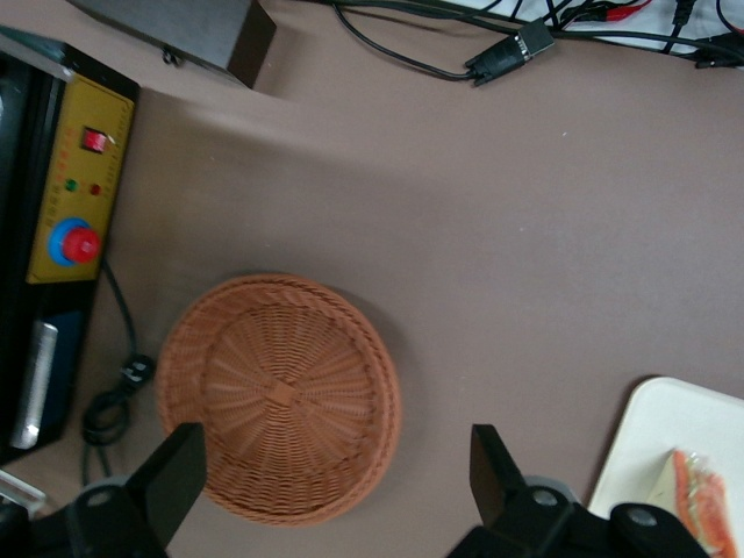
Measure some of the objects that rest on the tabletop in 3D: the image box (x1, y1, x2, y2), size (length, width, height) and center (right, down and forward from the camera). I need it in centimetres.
black cable connector: [465, 20, 555, 86], [8.9, 3.4, 1.9], [14.9, -24.1, 49.0] cm

